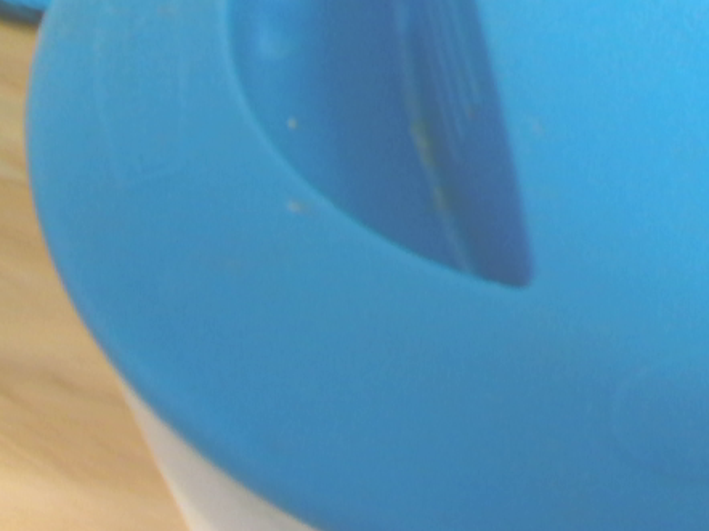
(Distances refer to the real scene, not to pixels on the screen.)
> What's the distance between pixel (69,454) and pixel (36,467)? Reply in plain English.
As the crow flies, pixel (69,454) to pixel (36,467) is 1.4 centimetres.
> What's the distance between pixel (53,449) and pixel (140,501)? Reply in plain English.
As the crow flies, pixel (53,449) to pixel (140,501) is 4.3 centimetres.
> Taking 20 centimetres as the threshold, is pixel (37,331) beyond it from the camera? (yes/no)
Yes
> How much distance separates the camera from pixel (140,501)? Reply in plain English.
Relative to the camera, pixel (140,501) sits at a depth of 40.2 centimetres.
> How far off is pixel (53,449) from whoever took this picture? Reply in plain English.
The camera sees pixel (53,449) at a depth of 40.6 centimetres.
> How far away from the viewer does pixel (69,454) sit? Reply in plain English.
The camera is separated from pixel (69,454) by 40.7 centimetres.
> Find the distance between pixel (36,467) and the camera. Reply in plain English.
The distance from the camera to pixel (36,467) comes out to 40.2 centimetres.
